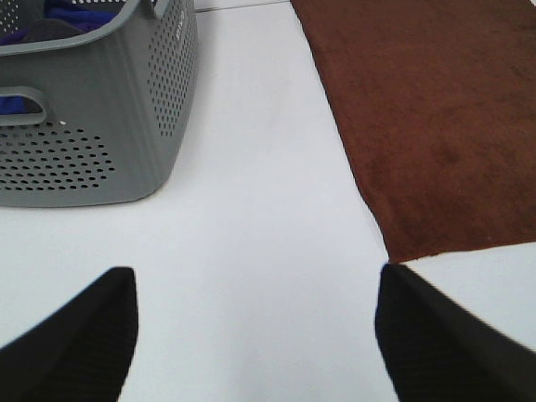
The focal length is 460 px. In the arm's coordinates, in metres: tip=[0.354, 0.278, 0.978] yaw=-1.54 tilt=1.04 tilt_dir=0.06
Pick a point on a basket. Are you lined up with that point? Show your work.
Basket: at (82, 113)
Spot straight below the gripper: below the picture
Error right in the picture: about -0.131 m
Error up in the picture: about 0.198 m
Picture right, in the arm's axes = (cos(yaw), sin(yaw)) = (cos(-1.54), sin(-1.54)) = (0.031, -1.000)
Picture up, in the arm's axes = (-sin(yaw), cos(yaw)) = (1.000, 0.031)
Move = error right * picture right + error up * picture up = -0.131 * (0.031, -1.000) + 0.198 * (1.000, 0.031) = (0.194, 0.137) m
Target = tip + move = (0.354, 0.278) + (0.194, 0.137) = (0.548, 0.415) m
Length of the move = sqrt(0.194^2 + 0.137^2) = 0.237 m
Lined up (within 0.02 m)? 0.237 >= 0.02, so no
